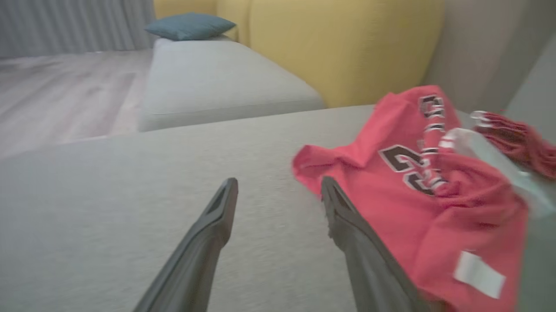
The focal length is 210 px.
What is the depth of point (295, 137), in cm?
35.4
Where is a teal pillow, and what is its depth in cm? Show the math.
Position in the image: (192, 26)
Endpoints: (144, 28), (235, 24)
Apparent span = sqrt((235 - 144)^2 + (28 - 24)^2) = 91 px
Physical span: about 64.0 cm
Distance = focal length * physical span / apparent span = 210 * 64.0 / 91 = 147.7 cm
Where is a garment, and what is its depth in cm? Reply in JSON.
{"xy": [439, 204], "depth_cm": 22.0}
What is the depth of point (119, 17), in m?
2.629
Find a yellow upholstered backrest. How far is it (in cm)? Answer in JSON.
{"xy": [354, 44], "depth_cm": 59.1}
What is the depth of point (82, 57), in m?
2.433
